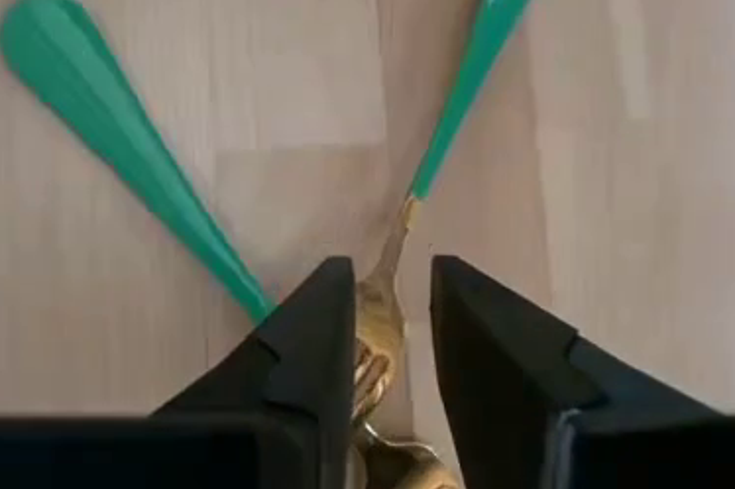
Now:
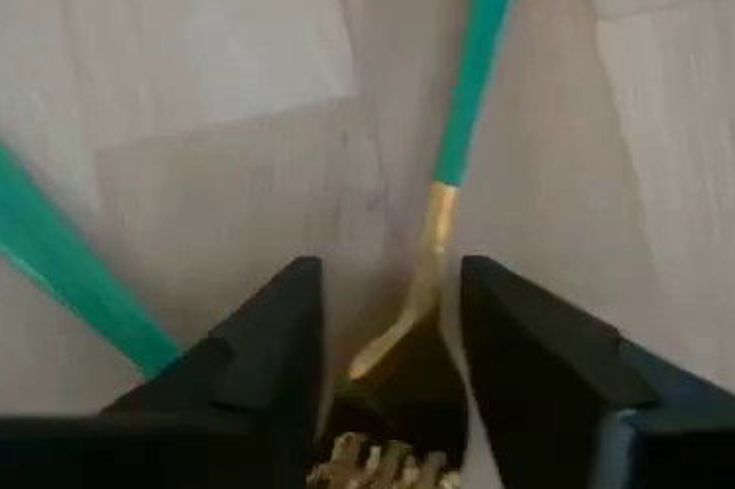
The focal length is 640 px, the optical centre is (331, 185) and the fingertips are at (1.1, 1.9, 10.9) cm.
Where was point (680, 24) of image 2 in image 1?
[587, 135]
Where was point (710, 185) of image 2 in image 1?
[591, 237]
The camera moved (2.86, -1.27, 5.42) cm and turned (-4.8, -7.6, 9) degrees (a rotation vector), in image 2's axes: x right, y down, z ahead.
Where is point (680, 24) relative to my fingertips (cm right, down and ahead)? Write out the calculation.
In image 1: (587, 135)
Lens distortion: small
With the camera's turn undone = (587, 135) rotated by (4.8, 7.6, -9) degrees = (679, 26)
Shift in y = 26 − 24 = 2 px, too small to triangulate
Depth by eye ≈ 12.2 cm
Right of the camera = (x − centre x) × depth ÷ focal length = (680 − 331) × 12.2 ÷ 640 = 6.7 cm
Down from the camera = (y − centre y) × depth ÷ focal length = (24 − 185) × 12.2 ÷ 640 = -3.1 cm
Offset = (right, down, depth) − fingertips = (6.7, -3.1, 12.2) − (1.1, 1.9, 10.9) = (5.6, -5.0, 1.3) cm
Between the fingers? no
